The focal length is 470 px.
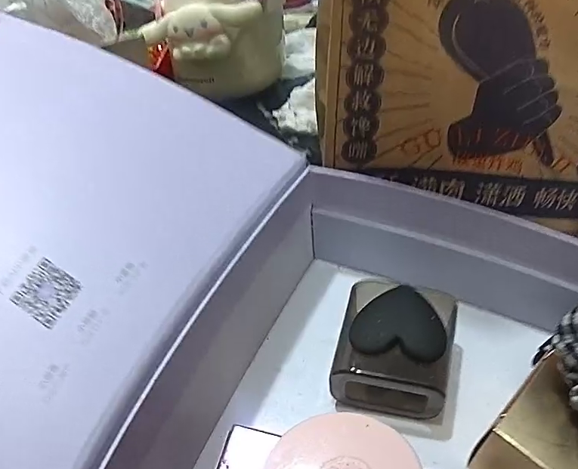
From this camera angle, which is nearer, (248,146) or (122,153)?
(122,153)

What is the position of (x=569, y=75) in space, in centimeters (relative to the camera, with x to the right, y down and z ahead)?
(11.2, -7.6, 16.5)

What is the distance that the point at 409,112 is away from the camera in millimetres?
188

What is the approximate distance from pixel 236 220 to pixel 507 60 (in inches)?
4.93

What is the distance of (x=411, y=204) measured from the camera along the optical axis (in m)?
0.188

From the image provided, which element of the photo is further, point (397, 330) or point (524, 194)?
point (524, 194)

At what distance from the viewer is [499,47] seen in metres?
0.164

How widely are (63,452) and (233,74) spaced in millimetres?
303

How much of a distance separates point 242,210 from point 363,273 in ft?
0.252

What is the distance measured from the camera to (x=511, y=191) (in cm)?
20.5

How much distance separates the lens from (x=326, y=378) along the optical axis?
7.24 inches

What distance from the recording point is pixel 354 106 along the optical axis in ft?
0.614

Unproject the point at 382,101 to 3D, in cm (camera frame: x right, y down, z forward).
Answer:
(3.6, -5.7, 18.6)

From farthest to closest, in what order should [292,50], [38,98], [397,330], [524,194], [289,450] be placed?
[292,50], [524,194], [38,98], [397,330], [289,450]

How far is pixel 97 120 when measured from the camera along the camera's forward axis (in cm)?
18.1

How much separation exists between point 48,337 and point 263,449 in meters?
0.082

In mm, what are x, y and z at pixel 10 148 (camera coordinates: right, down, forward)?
(-112, -42, 162)

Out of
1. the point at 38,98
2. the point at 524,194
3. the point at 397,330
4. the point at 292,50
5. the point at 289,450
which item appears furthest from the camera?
the point at 292,50

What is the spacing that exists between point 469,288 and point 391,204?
5.2 centimetres

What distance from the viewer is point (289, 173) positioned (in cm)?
19.3

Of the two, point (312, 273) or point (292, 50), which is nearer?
point (312, 273)

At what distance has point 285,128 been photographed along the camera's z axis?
0.333 metres

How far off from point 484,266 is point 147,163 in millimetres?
144
